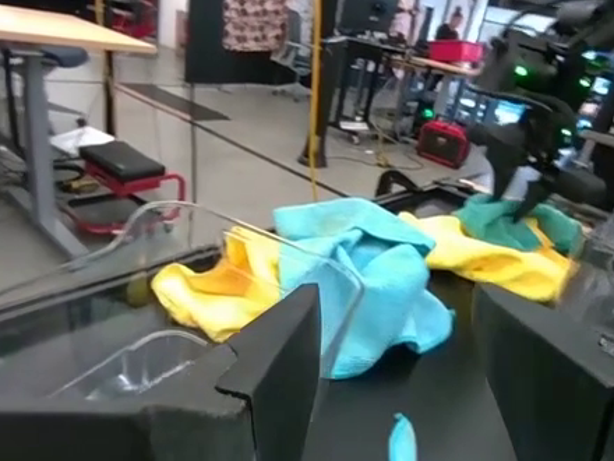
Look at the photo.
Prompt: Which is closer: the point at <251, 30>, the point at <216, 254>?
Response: the point at <216, 254>

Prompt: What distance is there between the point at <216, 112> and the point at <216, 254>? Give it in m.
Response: 4.56 m

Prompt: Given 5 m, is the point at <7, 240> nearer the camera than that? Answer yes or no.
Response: yes

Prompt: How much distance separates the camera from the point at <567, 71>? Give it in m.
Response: 0.48 m

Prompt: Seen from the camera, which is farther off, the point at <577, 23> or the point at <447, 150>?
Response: the point at <447, 150>

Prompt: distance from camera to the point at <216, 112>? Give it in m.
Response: 4.79 m

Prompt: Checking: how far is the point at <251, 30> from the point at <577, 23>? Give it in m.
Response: 5.70 m

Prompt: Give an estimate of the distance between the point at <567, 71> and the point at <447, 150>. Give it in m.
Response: 4.13 m

